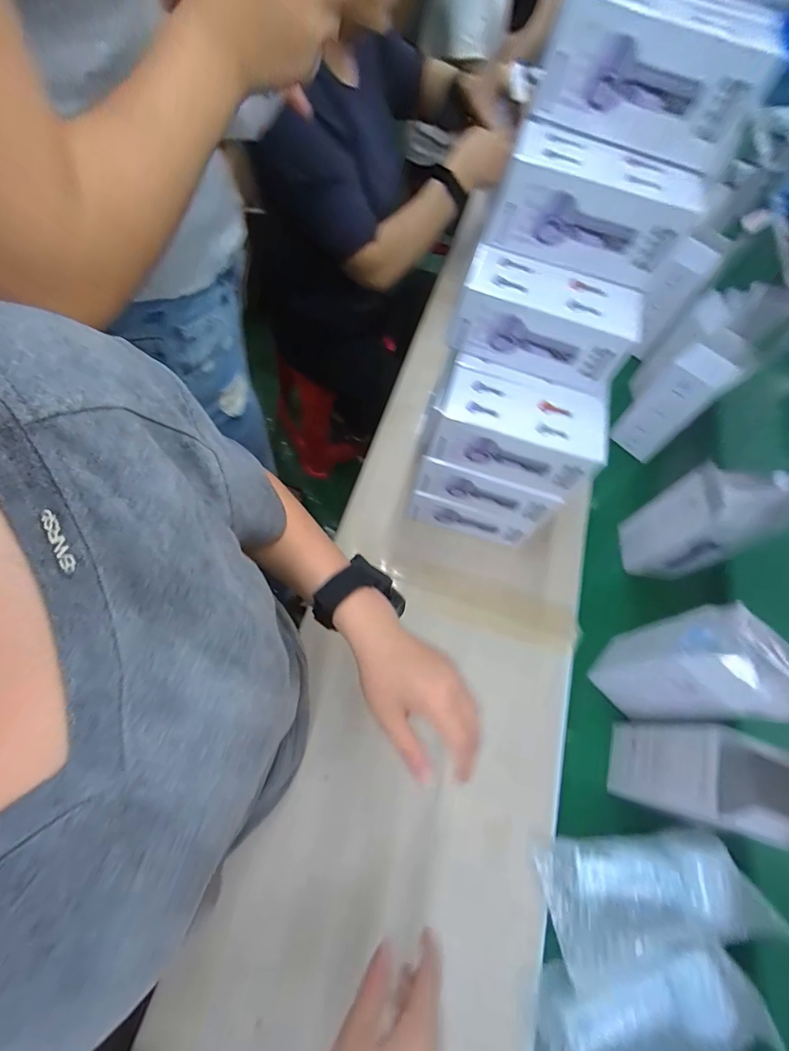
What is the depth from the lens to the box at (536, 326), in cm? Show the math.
Edges: (461, 295), (634, 348)
True size across the line of sight ≈ 18.0 cm
Size in pixels = √((634 − 461)² + (348 − 295)²) = 181 px
Focal length ≈ 420 px
Depth = focal length × true size ÷ size in pixels = 420 × 18.0 ÷ 181 = 41.8 cm
